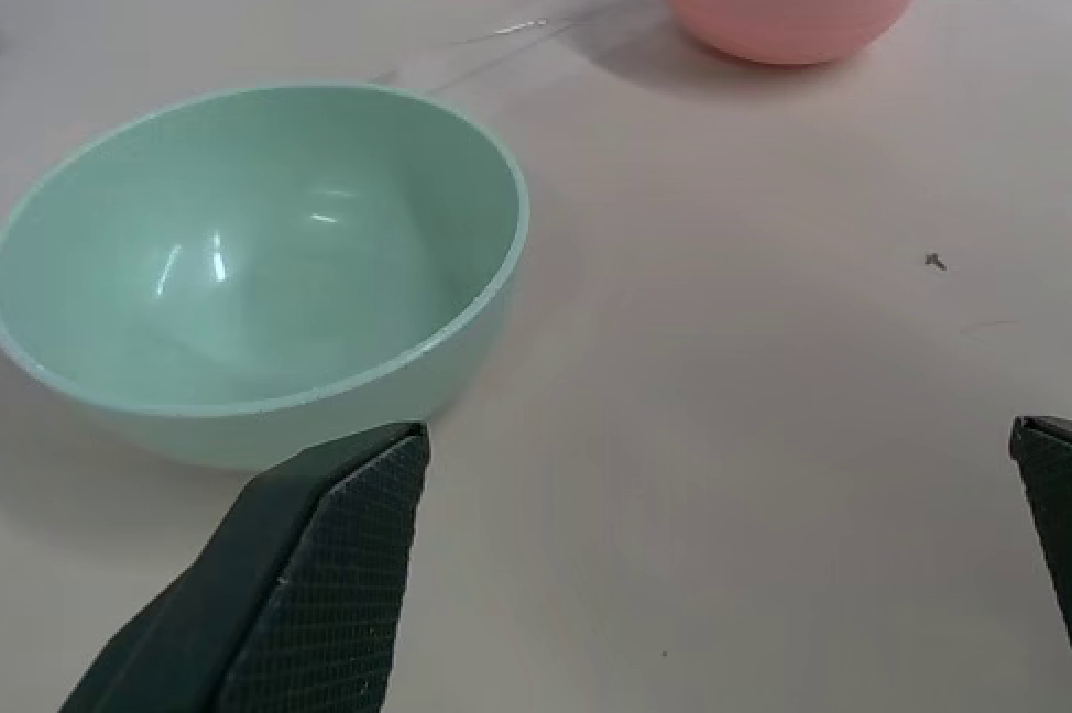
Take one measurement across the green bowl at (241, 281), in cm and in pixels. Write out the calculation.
True size ≈ 13.1 cm
Edges: (2, 353), (527, 195)
Apparent size = √((527 − 2)² + (353 − 195)²) = 548 px
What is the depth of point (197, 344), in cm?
26.0
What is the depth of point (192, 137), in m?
0.270
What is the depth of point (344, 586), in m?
0.075
